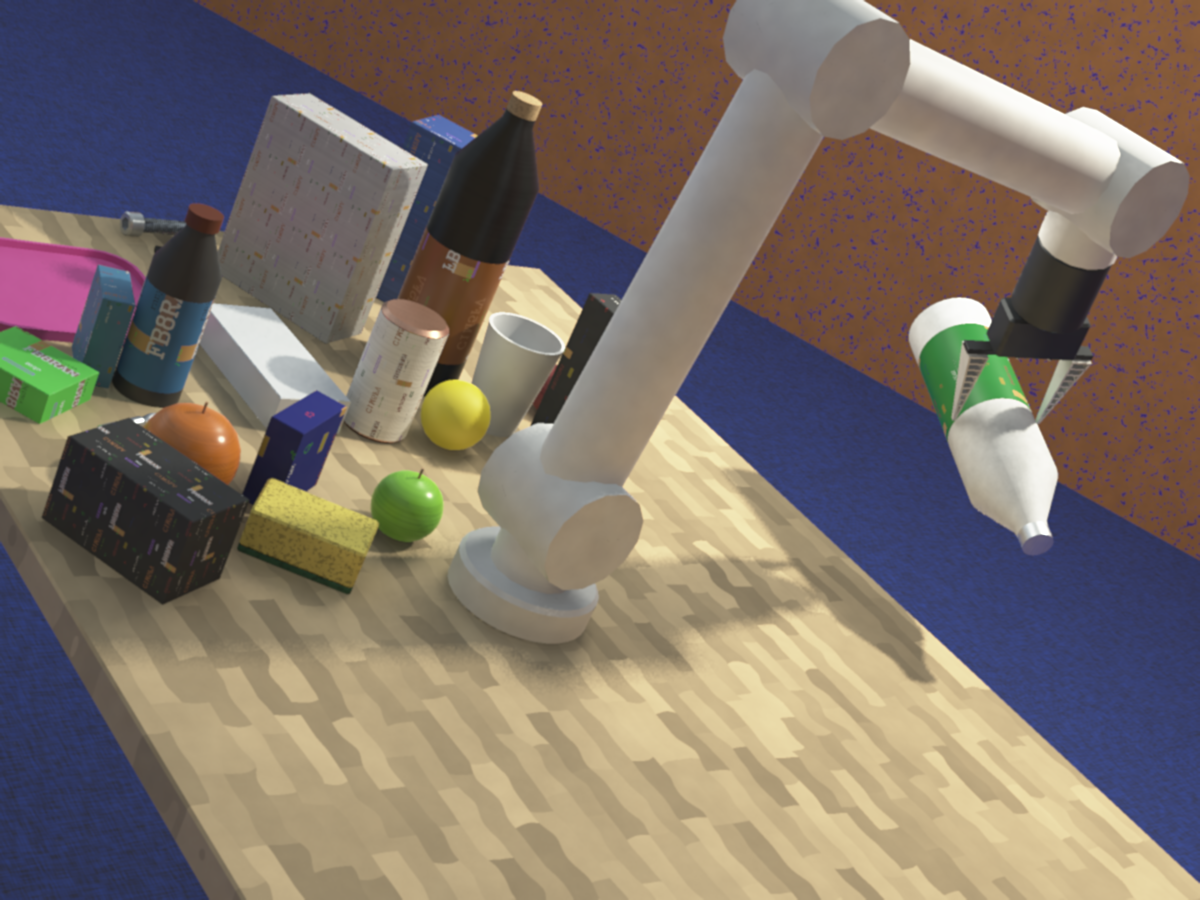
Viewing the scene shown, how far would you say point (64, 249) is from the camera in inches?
68.16

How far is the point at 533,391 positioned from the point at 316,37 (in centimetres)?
367.9

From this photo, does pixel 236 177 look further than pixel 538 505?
Yes

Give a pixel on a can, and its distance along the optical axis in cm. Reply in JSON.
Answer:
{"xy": [394, 370], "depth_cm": 162.9}

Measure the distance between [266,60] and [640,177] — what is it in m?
1.129

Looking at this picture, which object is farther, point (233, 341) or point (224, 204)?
point (224, 204)

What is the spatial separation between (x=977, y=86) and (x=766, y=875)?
634mm

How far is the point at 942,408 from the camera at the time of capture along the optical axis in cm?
181.8

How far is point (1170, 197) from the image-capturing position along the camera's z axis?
1.573m

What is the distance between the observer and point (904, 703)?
164.2cm

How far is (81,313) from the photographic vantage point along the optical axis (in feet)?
5.387

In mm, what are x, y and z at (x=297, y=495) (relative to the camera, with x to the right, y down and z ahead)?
(-243, 37, 1440)

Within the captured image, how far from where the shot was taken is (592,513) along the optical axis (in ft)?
4.666

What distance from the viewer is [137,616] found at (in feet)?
4.203

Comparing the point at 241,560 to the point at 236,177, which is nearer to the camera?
the point at 241,560

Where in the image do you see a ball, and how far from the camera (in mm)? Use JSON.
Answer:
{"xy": [455, 415], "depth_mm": 1671}

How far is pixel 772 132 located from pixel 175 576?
0.546m

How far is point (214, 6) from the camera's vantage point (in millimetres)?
5278

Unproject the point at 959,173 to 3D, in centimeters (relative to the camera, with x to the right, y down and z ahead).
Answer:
(92.3, -71.0, 459.5)
